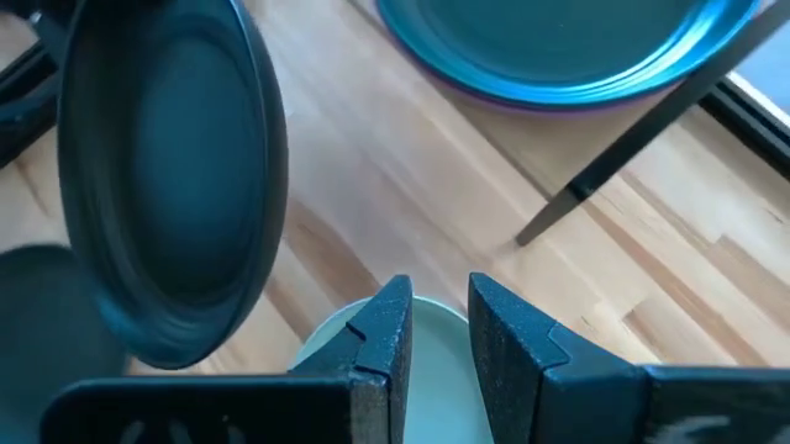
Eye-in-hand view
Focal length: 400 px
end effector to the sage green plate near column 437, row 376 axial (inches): 6.9
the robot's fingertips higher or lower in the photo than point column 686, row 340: higher
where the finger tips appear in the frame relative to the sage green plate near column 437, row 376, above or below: above
